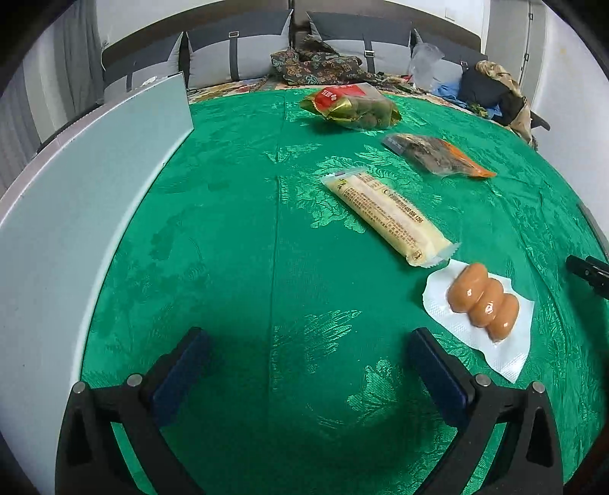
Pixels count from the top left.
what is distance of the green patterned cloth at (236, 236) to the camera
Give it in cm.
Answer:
15.0
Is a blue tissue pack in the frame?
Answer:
No.
